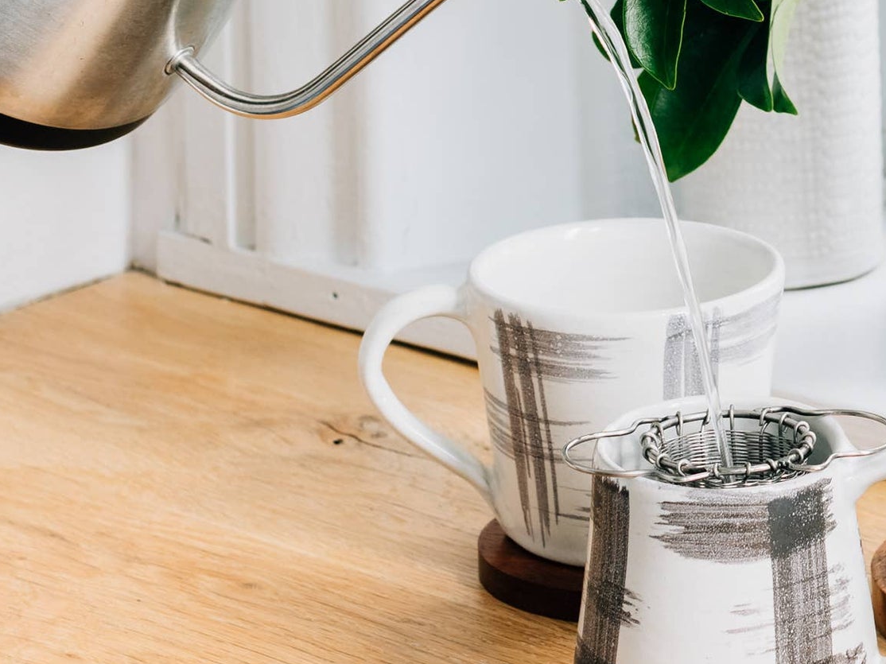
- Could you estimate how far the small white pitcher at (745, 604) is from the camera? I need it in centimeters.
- 75.6 cm.
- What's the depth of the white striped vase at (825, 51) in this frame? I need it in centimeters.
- Approximately 113.5 cm.
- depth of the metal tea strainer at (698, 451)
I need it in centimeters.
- Roughly 81.8 cm from the viewpoint.
